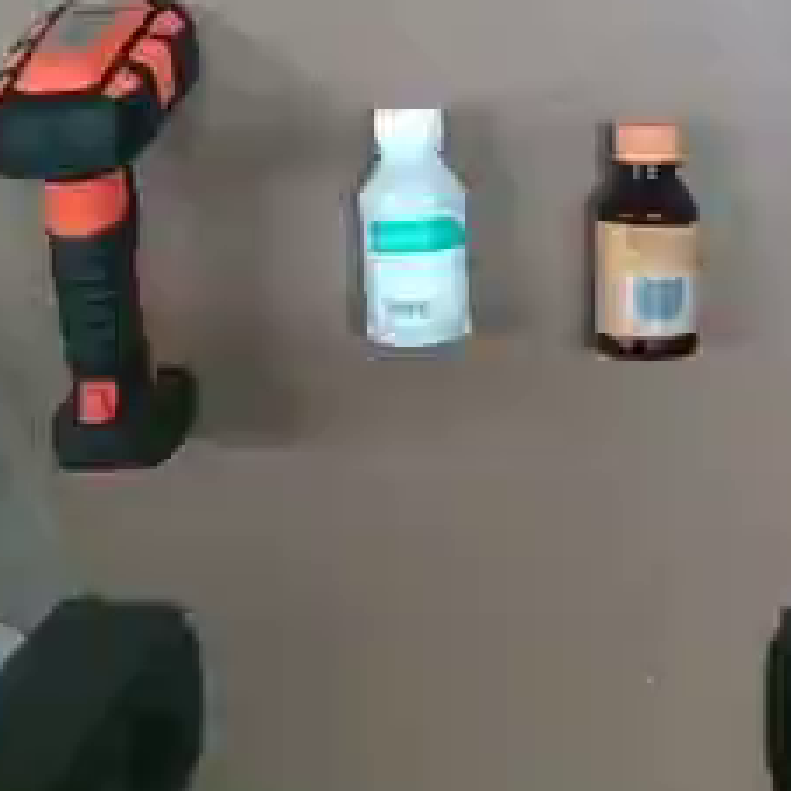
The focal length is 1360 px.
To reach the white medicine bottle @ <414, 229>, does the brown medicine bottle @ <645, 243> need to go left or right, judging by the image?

left

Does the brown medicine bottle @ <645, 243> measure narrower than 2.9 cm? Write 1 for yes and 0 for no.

0

